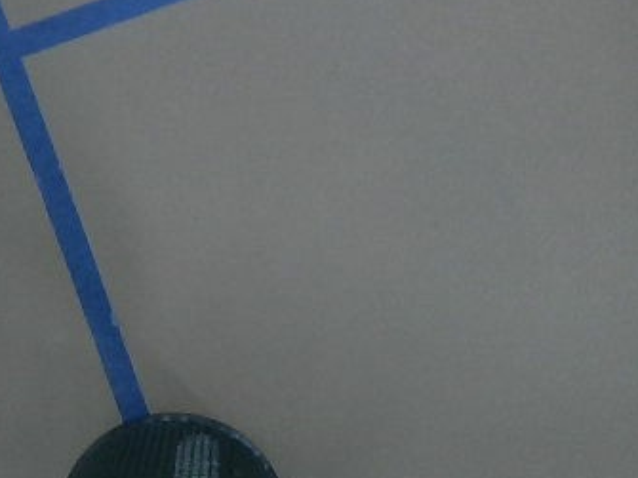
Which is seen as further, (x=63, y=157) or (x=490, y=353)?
(x=490, y=353)

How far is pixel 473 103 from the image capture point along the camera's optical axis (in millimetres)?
312

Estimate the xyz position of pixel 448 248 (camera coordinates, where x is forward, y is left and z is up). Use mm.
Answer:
(315, -45, -3)

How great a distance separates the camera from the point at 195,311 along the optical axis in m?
0.307

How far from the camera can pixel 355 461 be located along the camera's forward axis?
1.042 ft

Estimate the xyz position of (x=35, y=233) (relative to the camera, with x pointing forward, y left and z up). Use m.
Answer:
(0.299, 0.099, 0.002)

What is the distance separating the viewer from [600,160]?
0.318 metres

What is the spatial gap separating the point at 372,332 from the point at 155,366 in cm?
7.8

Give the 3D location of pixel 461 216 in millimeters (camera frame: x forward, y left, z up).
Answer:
(314, -49, 8)

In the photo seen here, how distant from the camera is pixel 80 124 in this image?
0.298 m

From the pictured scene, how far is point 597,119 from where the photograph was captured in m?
0.317

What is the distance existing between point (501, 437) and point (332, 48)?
15.0 centimetres

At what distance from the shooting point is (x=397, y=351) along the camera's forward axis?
1.037ft

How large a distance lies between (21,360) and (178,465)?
8.0 centimetres

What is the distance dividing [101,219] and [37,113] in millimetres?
43

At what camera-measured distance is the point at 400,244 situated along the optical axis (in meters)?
0.313

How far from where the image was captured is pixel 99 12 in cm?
29.6

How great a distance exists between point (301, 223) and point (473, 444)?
0.100 meters

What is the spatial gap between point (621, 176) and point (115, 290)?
0.181 m

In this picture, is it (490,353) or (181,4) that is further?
(490,353)
